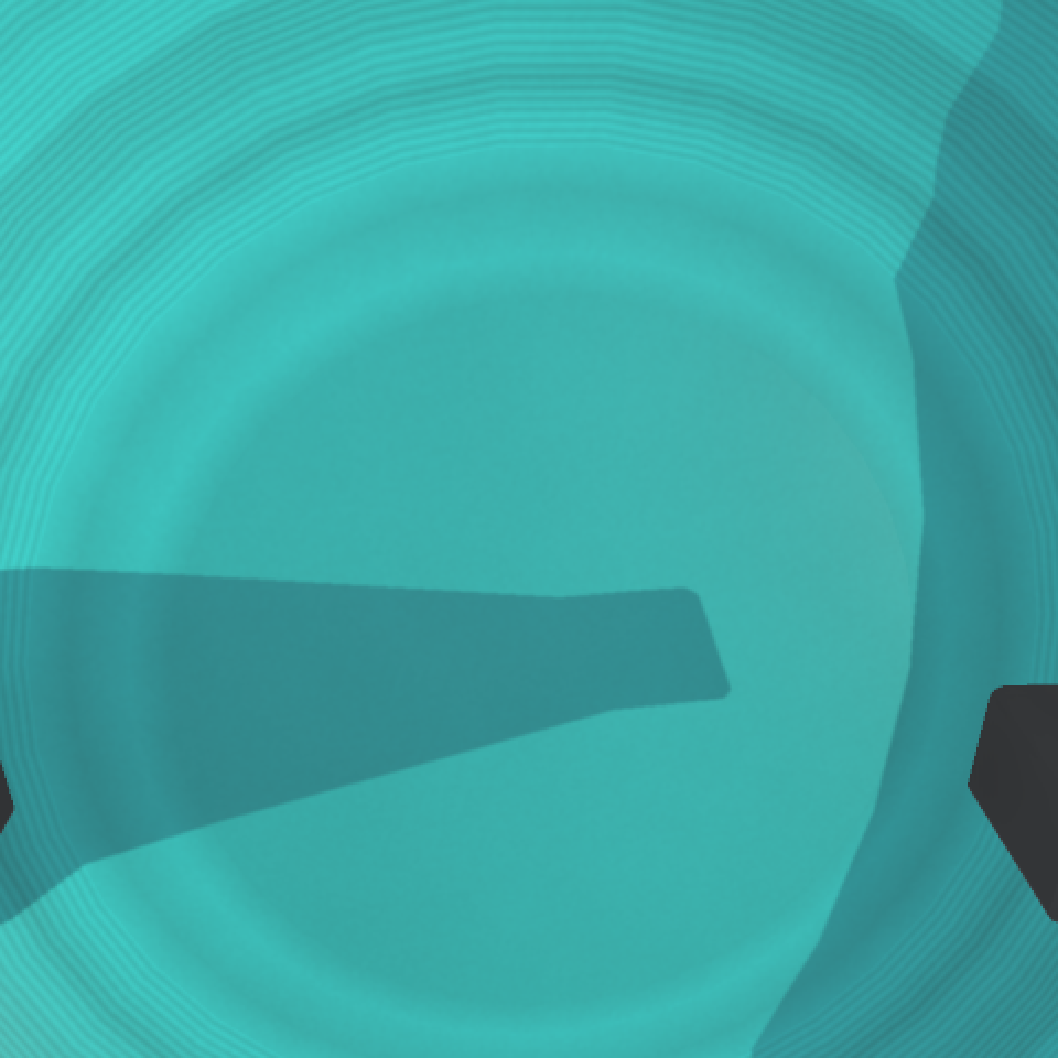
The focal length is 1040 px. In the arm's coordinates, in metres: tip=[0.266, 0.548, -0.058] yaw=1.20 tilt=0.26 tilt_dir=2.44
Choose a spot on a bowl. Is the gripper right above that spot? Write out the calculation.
Bowl: at (486, 503)
Where the gripper would land: (476, 688)
Offset right in the image ≈ 0.001 m
Offset up in the image ≈ 0.019 m
Image right, in the arm's axes = (cos(yaw), sin(yaw)) = (cos(1.20), sin(1.20)) = (0.362, 0.932)
Image up, in the arm's axes = (-sin(yaw), cos(yaw)) = (-0.932, 0.362)
Move = offset right × image right + offset up × image up = 0.001 × (0.362, 0.932) + 0.019 × (-0.932, 0.362) = (-0.017, 0.008) m
Target = tip + move = (0.266, 0.548) + (-0.017, 0.008) = (0.249, 0.556) m
Length of the move = √((-0.017)² + 0.008²) = 0.019 m
Lined up (within 0.02 m)? 0.019 < 0.02, so yes
